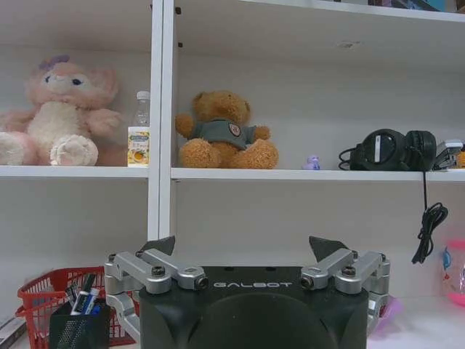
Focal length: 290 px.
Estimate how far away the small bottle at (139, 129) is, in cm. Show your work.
Real span ≈ 3.8 cm
Edge pixels: (128, 129), (149, 129)
Span in the image = 149 − 128 = 21 px
Distance = focal length × real span / span in the image = 290 × 3.8 / 21 = 52.5 cm
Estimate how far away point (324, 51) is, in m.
0.737
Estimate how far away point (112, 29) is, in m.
0.639
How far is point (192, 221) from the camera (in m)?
0.747
